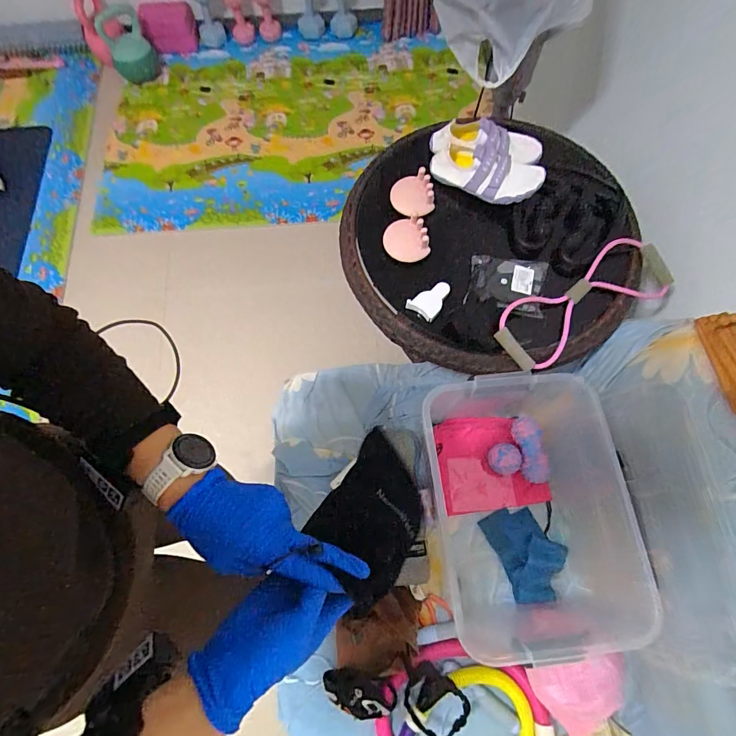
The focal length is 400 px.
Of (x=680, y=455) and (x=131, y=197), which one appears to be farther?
(x=131, y=197)

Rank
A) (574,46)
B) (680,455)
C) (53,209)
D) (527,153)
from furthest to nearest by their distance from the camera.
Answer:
(53,209) > (574,46) > (527,153) > (680,455)

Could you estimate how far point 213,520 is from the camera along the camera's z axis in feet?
1.199

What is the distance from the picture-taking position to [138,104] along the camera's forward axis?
1.591 m

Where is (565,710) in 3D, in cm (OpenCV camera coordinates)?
(34.5, 59.7, 70.7)

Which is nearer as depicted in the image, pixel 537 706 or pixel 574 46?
pixel 537 706

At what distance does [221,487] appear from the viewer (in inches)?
15.05

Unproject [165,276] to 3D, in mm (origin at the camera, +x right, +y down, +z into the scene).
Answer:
(-780, -350, 1556)

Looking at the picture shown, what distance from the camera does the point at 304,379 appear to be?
0.994 metres

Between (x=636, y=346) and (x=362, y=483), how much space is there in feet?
2.116

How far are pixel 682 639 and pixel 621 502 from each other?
0.225 m

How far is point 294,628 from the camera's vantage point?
1.119 ft

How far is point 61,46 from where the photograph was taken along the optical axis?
5.184 feet

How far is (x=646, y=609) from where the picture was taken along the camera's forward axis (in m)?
0.648

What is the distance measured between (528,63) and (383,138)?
0.864 meters

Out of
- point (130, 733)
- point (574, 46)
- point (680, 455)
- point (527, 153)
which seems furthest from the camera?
point (574, 46)

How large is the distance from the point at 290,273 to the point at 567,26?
106.8cm

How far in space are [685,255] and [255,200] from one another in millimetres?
1653

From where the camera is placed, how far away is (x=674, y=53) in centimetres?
105.8

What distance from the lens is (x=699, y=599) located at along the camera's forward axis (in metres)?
0.654

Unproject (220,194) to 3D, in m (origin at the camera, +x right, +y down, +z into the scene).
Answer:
(-0.564, -0.662, 1.545)

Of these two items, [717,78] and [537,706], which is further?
[717,78]

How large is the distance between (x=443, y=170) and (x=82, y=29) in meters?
1.686
